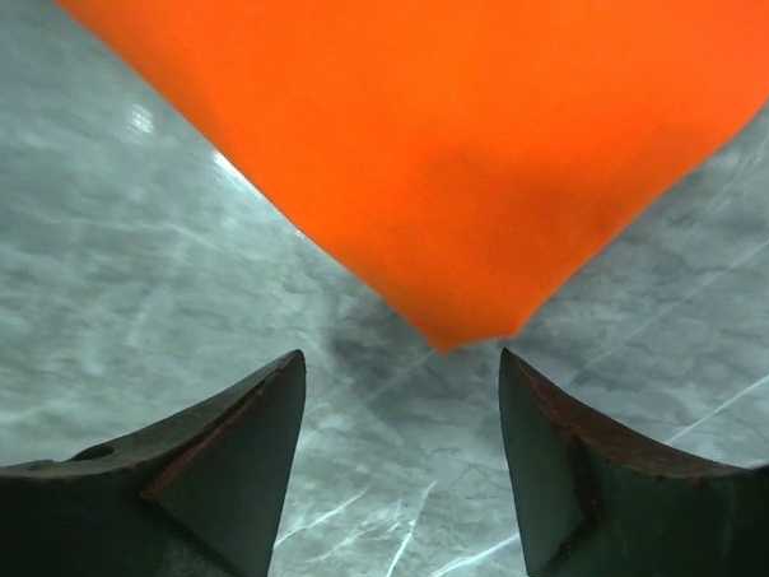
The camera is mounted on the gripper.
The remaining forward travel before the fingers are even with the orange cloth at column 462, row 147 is 4 centimeters.
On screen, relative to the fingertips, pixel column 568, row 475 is lower.
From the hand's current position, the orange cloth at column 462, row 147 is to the right.
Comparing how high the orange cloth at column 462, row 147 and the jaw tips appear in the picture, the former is higher.
